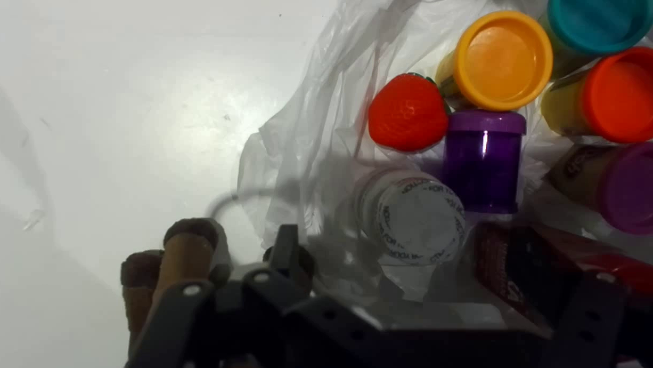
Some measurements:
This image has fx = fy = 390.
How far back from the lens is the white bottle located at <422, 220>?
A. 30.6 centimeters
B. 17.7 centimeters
B
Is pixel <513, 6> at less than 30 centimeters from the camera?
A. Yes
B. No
A
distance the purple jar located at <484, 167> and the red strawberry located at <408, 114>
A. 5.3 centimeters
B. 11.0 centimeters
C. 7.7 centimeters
A
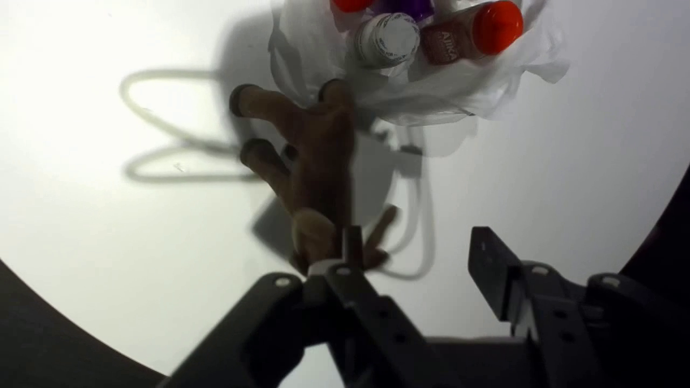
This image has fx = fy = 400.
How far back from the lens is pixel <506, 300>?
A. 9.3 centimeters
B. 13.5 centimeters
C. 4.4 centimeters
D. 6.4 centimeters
B
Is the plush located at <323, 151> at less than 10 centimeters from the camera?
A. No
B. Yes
A
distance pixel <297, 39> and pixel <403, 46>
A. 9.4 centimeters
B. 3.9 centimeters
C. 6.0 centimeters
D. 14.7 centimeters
A
